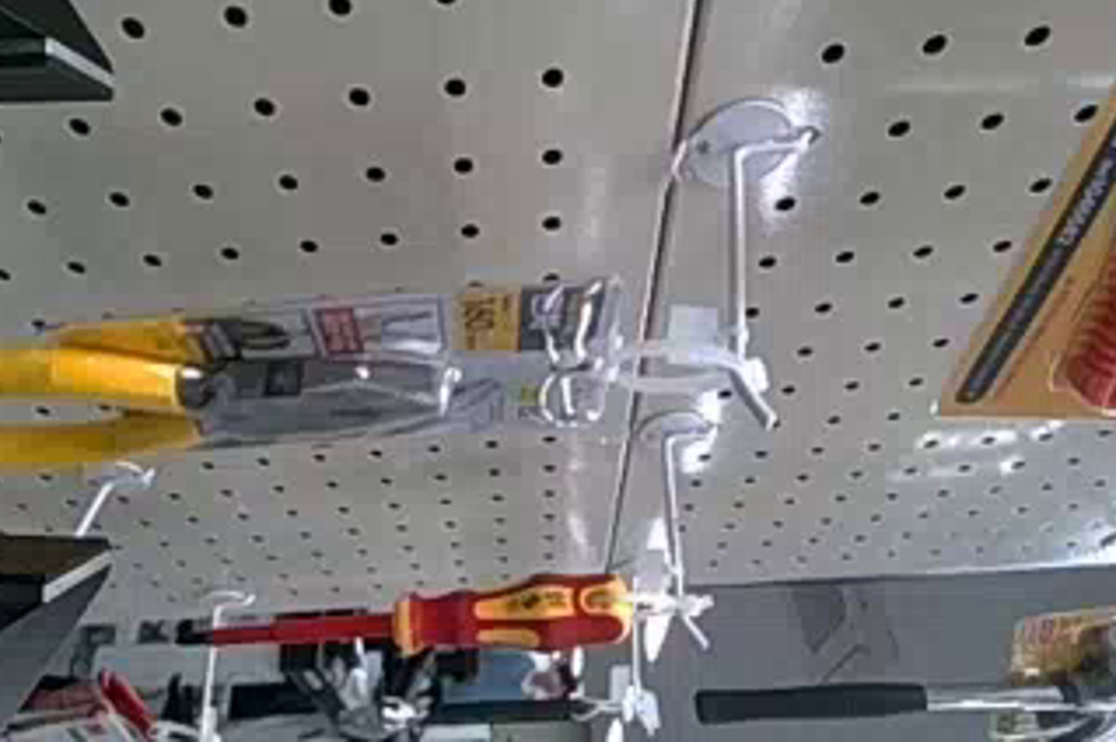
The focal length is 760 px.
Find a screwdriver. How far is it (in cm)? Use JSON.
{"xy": [561, 610], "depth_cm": 32.1}
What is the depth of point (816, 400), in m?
0.367
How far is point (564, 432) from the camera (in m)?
0.378
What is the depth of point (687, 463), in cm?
41.1
